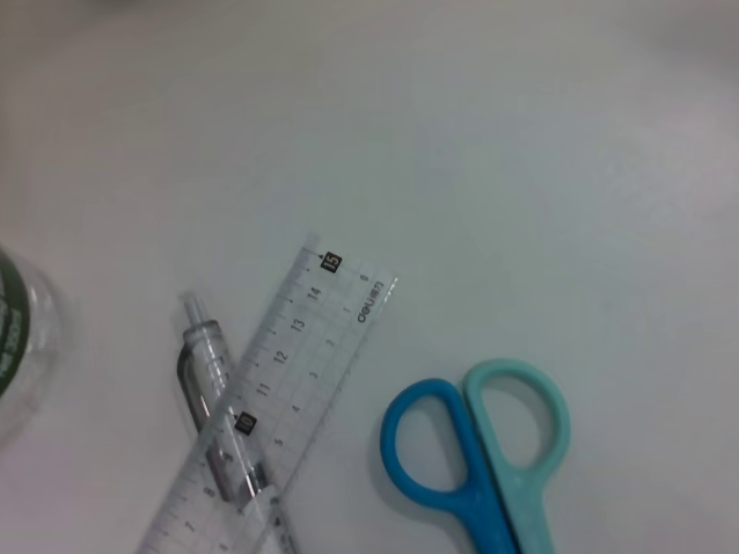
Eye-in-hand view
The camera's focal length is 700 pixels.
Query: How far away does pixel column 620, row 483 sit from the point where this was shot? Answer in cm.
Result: 18.7 cm
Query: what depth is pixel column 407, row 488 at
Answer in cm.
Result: 18.3 cm
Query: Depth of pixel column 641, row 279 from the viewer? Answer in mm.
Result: 200 mm
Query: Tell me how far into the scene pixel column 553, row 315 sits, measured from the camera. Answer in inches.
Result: 7.8 in
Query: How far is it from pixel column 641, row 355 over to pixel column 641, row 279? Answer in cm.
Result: 2.1 cm
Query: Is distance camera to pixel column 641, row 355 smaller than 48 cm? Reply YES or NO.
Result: YES
